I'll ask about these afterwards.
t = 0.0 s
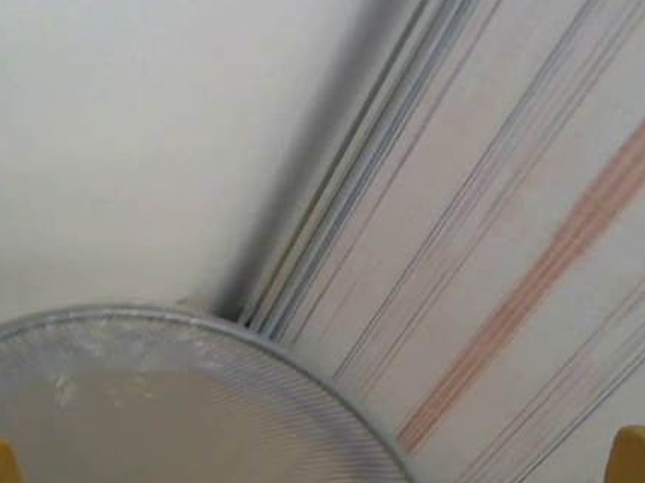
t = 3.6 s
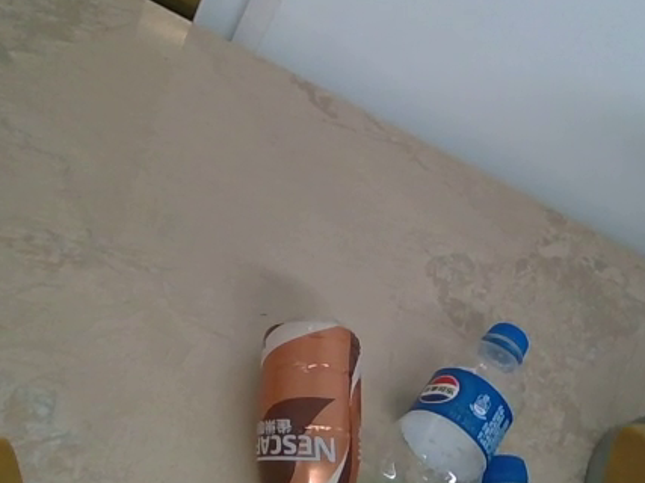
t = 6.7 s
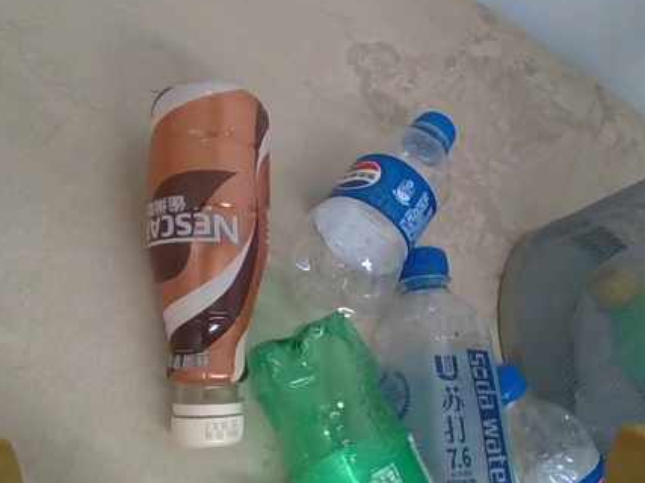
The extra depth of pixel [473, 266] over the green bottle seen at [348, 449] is 171 mm.
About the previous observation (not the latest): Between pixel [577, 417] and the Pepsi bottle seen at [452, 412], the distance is 182 mm.
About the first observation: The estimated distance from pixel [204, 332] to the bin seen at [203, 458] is 87 mm.
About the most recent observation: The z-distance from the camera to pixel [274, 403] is 274 mm.
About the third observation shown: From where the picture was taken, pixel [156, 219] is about 261 mm away.
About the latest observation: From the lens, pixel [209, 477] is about 274 mm away.
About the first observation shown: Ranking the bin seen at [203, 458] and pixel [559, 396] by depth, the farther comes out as pixel [559, 396].
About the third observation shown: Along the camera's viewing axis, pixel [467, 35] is 523 mm out.
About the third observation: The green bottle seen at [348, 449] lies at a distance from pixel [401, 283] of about 116 mm.
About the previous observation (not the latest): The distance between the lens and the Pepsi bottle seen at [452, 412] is 358 mm.
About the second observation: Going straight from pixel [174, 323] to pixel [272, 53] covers 305 mm.
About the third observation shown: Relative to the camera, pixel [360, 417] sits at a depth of 265 mm.
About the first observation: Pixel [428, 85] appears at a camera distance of 641 mm.
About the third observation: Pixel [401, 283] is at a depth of 347 mm.
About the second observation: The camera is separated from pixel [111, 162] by 398 mm.
